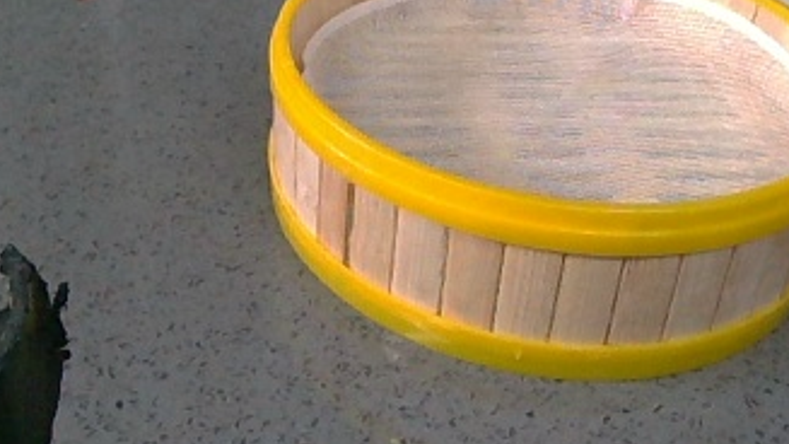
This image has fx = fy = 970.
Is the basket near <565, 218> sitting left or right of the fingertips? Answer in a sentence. With respect to the fingers, the basket near <565, 218> is located on the right.
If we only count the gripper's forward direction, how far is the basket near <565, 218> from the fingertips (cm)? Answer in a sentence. Looking down the gripper's axis, the fingertips are behind the basket near <565, 218> by 14.6cm.
